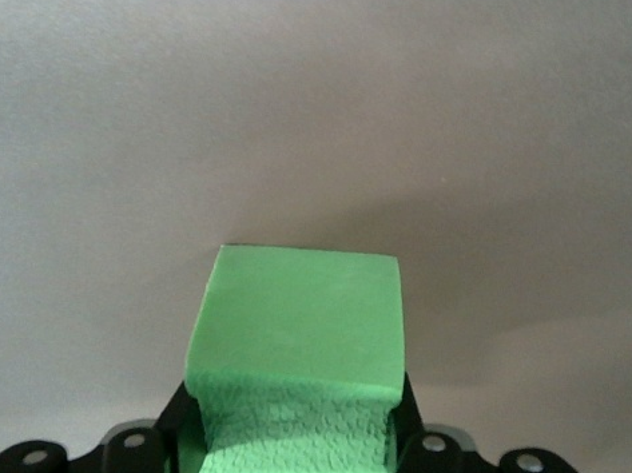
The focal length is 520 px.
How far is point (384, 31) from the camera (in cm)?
14.1
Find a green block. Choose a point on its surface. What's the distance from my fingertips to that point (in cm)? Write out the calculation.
Where the fingertips would meet: pixel (297, 411), depth ≈ 16.4 cm
Green block: pixel (294, 360), depth ≈ 13.1 cm
Forward = object depth - fingertip depth = 13.1 - 16.4 = -3.3 cm
Right of the fingertips ≈ 0.1 cm
Down from the fingertips ≈ -2.6 cm
Total distance = √(forward² + right² + down²) = √((-3.3)² + 0.1² + (-2.6)²) = 4.2 cm
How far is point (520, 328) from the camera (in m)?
0.187
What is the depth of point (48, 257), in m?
0.187
